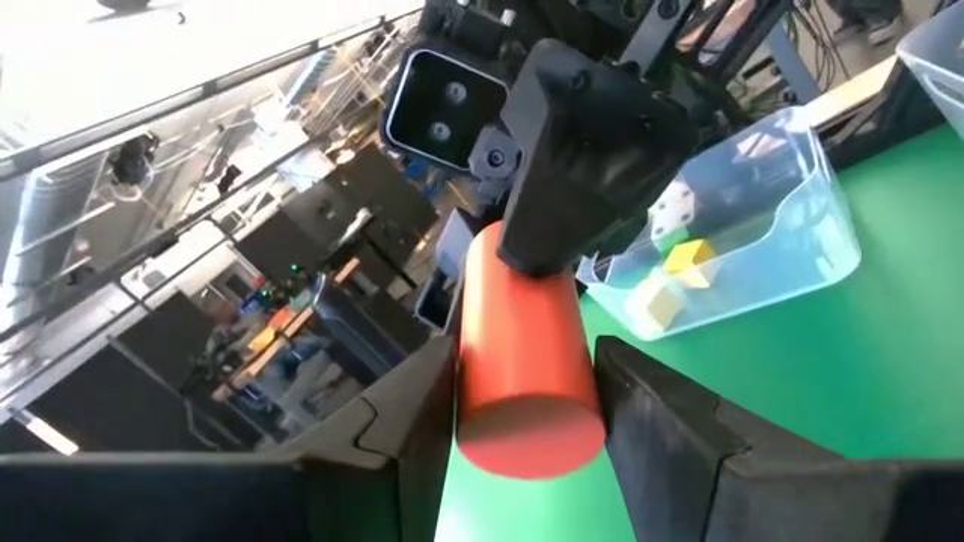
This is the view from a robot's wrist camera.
Q1. from the fingertips, is the smooth orange cylinder at (530,435) under 7.4 millimetres away
A1. no

